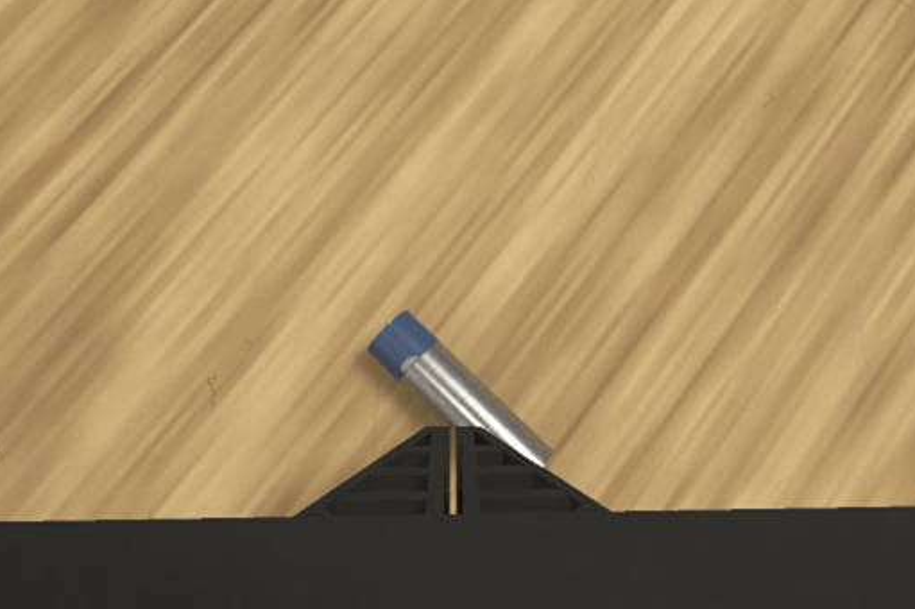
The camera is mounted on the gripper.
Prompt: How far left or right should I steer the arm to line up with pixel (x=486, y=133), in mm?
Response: 10 mm right to line up with pixel (x=486, y=133).

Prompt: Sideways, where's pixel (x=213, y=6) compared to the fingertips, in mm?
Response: 65 mm left, roughly.

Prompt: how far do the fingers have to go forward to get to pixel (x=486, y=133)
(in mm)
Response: Pixel (x=486, y=133) is 69 mm ahead.

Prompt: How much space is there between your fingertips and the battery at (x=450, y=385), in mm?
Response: I estimate 27 mm.

